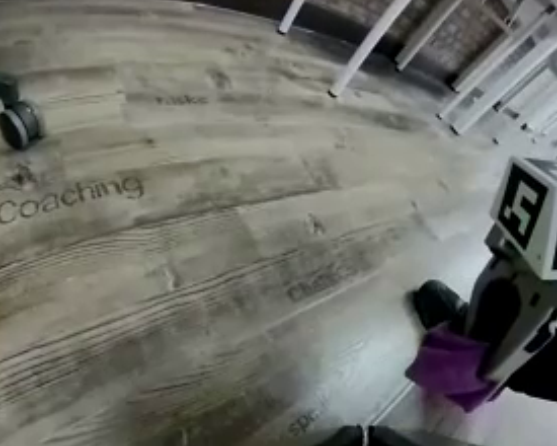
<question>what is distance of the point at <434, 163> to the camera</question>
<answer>Roughly 95.2cm</answer>
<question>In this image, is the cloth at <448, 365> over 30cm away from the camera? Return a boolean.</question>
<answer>False</answer>
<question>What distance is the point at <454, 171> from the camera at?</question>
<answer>Roughly 100.2cm</answer>
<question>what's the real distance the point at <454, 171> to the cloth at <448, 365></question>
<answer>Roughly 97.5cm</answer>
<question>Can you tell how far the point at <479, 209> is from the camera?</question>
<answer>Roughly 93.1cm</answer>
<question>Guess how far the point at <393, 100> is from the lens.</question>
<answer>Roughly 110.4cm</answer>
